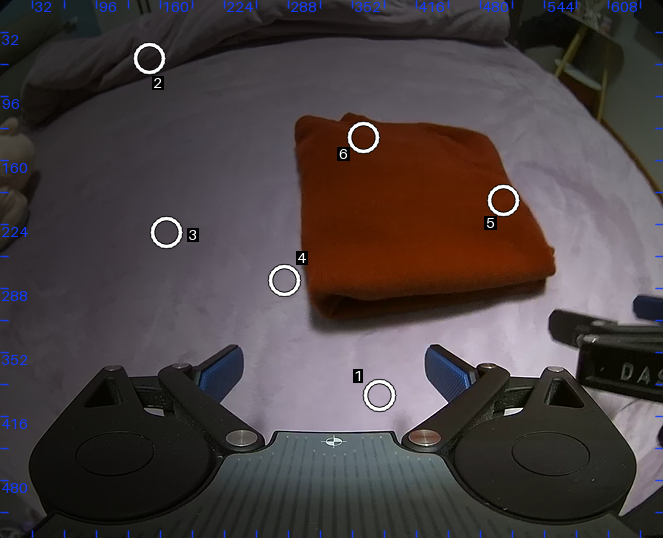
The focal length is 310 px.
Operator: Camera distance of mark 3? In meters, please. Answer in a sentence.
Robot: Seen from the camera, mark 3 lies at a depth of 0.318 meters.
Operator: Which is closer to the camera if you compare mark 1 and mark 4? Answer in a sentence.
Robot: When mark 1 and mark 4 are compared by distance to the camera, the closer is mark 1.
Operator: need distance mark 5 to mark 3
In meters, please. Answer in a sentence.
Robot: As the crow flies, mark 5 to mark 3 is 0.357 meters.
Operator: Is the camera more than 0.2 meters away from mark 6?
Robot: Yes
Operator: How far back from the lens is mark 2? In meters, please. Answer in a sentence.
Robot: The depth of mark 2 is 0.599 meters.
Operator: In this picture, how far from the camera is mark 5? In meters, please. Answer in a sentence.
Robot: The camera is separated from mark 5 by 0.254 meters.
